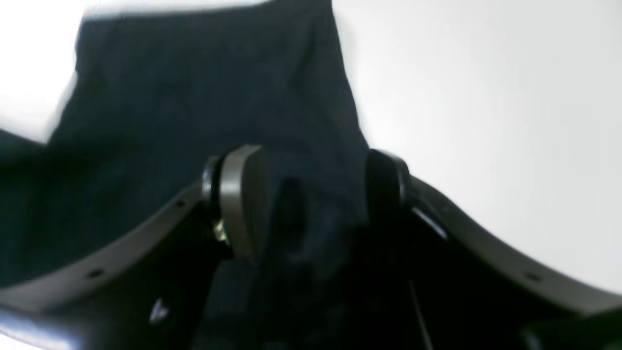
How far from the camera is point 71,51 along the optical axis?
7.46 inches

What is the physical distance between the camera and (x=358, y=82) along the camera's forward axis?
206mm

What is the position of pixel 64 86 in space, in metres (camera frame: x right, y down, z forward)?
(-0.173, -0.062, 0.184)

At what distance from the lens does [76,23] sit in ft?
0.636

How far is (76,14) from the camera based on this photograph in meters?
0.195

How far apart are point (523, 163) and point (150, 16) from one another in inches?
12.02

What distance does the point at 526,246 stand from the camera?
18.8cm

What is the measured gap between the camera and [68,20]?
19.4 centimetres

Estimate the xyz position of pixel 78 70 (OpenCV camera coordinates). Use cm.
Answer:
(-16.6, -7.5, 18.7)

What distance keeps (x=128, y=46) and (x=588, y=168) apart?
0.360 metres

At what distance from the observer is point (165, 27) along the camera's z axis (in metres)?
0.203

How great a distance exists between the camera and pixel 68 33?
0.192m

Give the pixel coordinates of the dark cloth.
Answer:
(203, 87)
